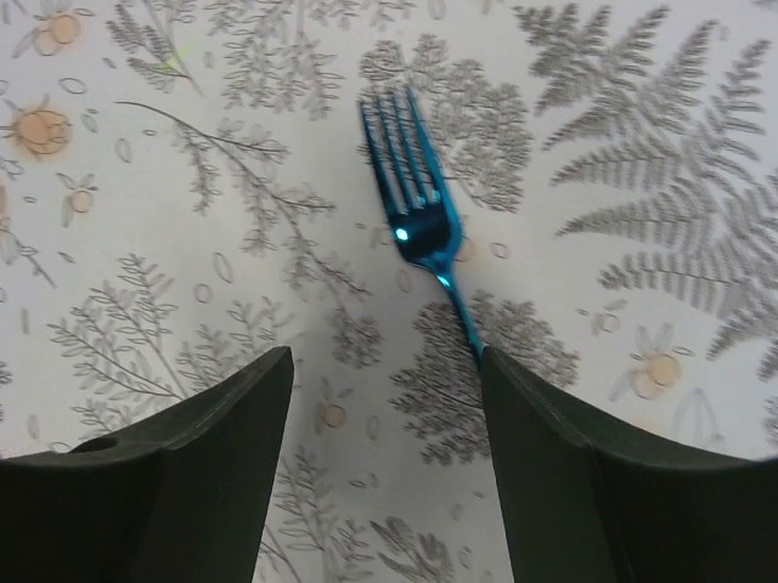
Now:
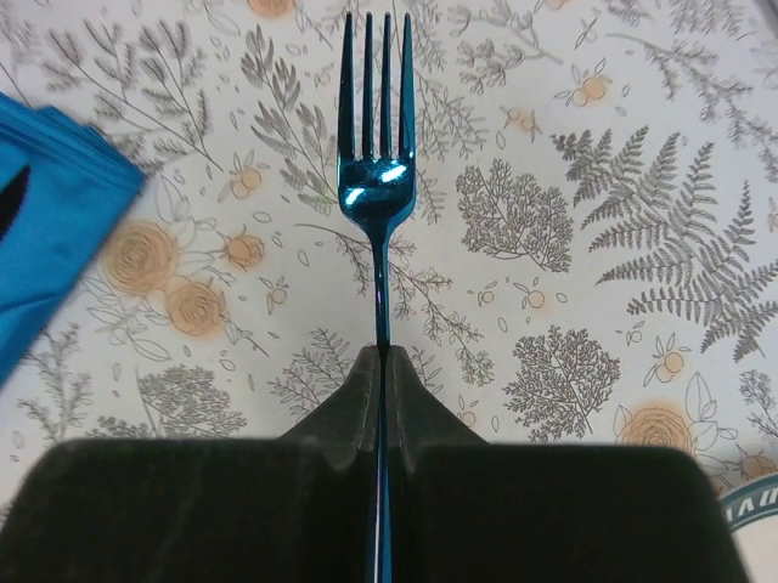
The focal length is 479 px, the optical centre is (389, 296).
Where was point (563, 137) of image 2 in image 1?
[533, 11]
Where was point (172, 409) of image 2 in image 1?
out of view
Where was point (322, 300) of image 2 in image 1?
[142, 215]
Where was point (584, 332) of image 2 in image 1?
[528, 306]
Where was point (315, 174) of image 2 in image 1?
[157, 31]
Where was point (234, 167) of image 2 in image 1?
[42, 9]
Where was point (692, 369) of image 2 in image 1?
[691, 384]
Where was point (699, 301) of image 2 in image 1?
[715, 281]
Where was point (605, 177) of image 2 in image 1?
[591, 77]
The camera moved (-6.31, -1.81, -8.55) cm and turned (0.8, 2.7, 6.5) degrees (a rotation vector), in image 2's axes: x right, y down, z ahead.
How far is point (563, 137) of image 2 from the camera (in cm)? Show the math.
Match in image 1: (533, 11)
Lens distortion: small
Corrected for the turn = (533, 11) rotated by (-0.8, -2.7, -6.5) degrees = (476, 10)
Shift in y = 10 - 137 = -127 px
Pixels from centre = 10 - 296 = -286 px
Depth = (focal length × move down - pixels from centre × move ahead) / shift = (479 × (-1.81) - (-286) × (-8.55)) / (-127) = (-866.99 - 2445.3) / (-127) = -3312.29 / (-127) = 26.1 cm
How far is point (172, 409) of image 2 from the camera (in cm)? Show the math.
Match in image 1: out of view, so can't triangulate
Depth ≈ 24.3 cm
